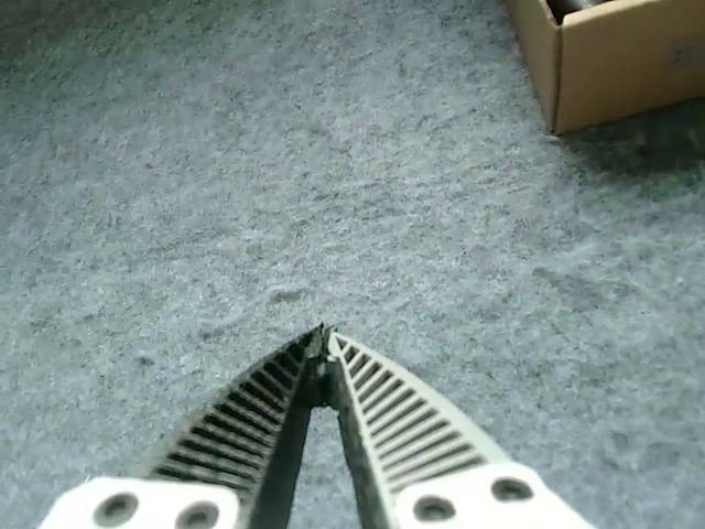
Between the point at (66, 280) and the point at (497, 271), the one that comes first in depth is the point at (497, 271).
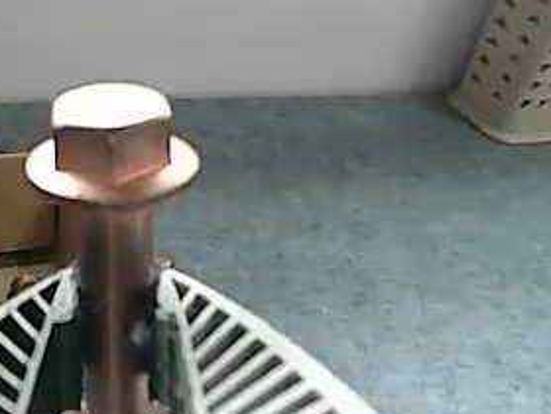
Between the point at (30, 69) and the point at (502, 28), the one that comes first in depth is the point at (30, 69).
